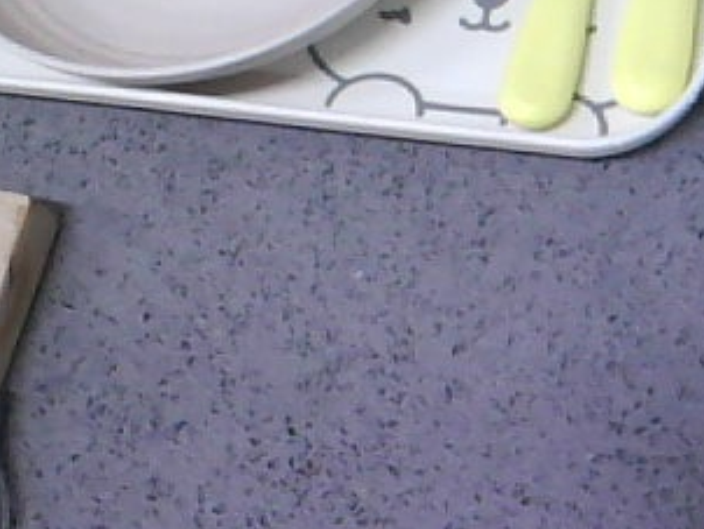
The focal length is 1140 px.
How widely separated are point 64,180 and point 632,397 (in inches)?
7.66

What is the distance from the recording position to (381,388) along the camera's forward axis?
12.74 inches

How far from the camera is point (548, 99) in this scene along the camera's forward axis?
334 millimetres

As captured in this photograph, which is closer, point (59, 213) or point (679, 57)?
point (679, 57)

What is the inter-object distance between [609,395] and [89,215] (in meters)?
0.174

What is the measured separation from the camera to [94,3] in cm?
40.1

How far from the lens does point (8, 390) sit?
35.6 cm

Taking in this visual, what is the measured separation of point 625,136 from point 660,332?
55 millimetres

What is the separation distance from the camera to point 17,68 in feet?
1.291

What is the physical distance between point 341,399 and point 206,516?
5.0 centimetres

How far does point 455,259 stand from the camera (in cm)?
33.3

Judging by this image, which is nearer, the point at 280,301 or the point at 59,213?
the point at 280,301

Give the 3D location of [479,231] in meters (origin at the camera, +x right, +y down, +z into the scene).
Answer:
(0.037, -0.010, 0.334)

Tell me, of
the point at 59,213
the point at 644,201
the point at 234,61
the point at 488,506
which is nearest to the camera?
the point at 488,506

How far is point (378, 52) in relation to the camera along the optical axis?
0.364 m

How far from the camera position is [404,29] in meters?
0.365

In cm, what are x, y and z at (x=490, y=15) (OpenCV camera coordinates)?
(4.3, -7.7, 35.7)

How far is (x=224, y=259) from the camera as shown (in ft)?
1.160

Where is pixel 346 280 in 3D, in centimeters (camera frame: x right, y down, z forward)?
(-0.2, 0.5, 34.0)

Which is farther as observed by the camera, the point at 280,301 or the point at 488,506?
the point at 280,301

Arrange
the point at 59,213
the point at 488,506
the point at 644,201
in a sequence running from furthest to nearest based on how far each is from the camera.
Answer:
the point at 59,213
the point at 644,201
the point at 488,506

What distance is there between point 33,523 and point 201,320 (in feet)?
0.246

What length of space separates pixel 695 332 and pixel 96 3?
0.228 m
